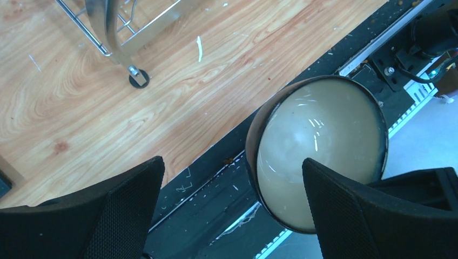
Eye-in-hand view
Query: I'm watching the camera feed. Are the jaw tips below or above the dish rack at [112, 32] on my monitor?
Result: Below.
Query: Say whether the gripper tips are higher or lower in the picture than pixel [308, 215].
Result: Higher.
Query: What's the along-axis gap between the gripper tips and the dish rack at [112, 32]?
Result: About 0.067 metres.
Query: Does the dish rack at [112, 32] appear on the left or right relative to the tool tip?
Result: Left.
